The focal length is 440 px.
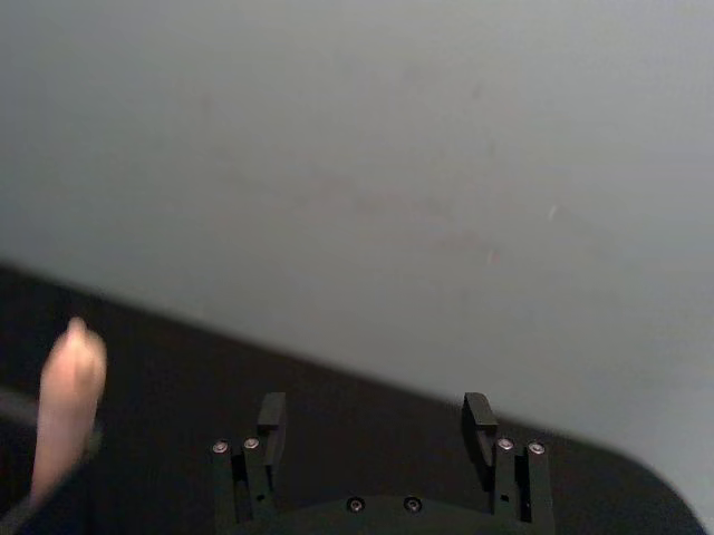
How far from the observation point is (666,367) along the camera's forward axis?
1.334 ft

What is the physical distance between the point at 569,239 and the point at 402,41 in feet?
0.710

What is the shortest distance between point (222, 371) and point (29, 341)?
0.527 ft

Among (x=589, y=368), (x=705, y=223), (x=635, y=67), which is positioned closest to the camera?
(x=635, y=67)

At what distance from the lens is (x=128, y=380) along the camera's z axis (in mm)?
354

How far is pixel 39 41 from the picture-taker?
39.1 cm

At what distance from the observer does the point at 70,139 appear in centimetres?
41.7

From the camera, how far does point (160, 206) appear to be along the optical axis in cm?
42.5

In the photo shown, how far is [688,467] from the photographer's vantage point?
17.28 inches

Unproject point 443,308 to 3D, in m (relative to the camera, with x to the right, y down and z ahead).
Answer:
(0.084, 0.038, 0.416)

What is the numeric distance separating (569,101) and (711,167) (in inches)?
4.89

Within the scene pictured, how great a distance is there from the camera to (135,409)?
1.075ft

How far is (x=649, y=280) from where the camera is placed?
1.250ft

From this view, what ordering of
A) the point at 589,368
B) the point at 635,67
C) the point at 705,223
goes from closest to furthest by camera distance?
the point at 635,67
the point at 705,223
the point at 589,368

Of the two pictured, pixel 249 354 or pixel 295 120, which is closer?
pixel 295 120

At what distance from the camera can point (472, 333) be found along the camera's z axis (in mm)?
421

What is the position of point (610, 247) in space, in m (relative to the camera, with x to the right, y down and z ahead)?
(0.221, -0.017, 0.376)

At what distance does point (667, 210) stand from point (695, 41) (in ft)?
0.408

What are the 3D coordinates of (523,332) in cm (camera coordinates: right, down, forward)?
(15.9, 6.1, 41.3)

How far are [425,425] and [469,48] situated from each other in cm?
31.7

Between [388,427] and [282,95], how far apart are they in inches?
11.79

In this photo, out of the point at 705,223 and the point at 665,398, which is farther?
the point at 665,398

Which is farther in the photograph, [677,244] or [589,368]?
[589,368]
